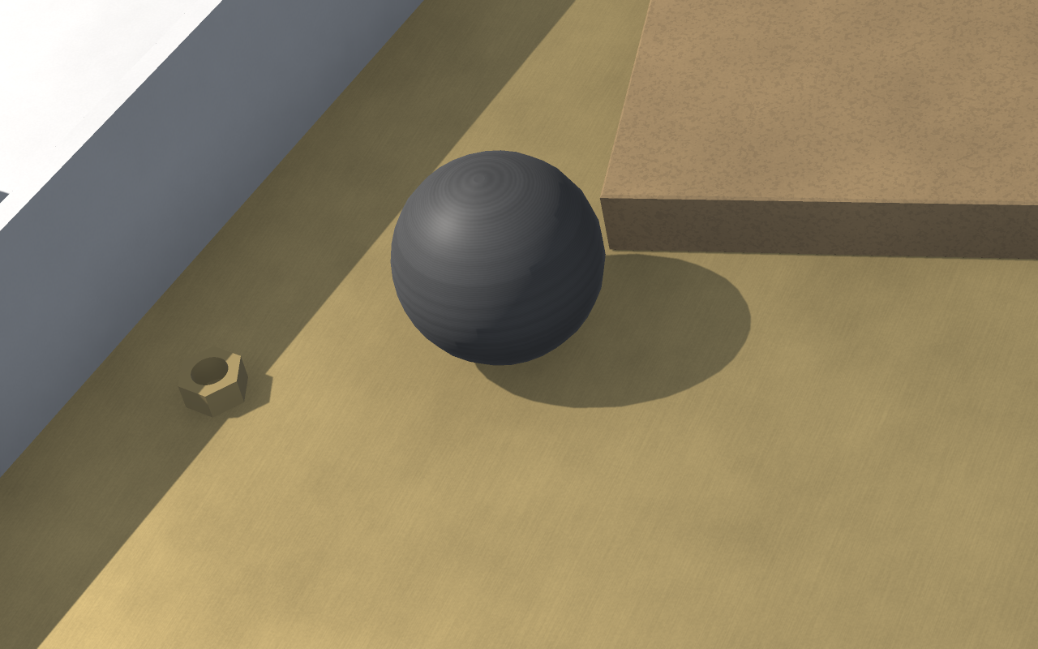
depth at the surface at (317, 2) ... 0.86 meters
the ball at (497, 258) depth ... 0.73 meters
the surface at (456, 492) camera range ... 0.74 meters
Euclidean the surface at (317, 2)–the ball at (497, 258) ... 0.17 meters
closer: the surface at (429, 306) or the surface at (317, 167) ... the surface at (429, 306)
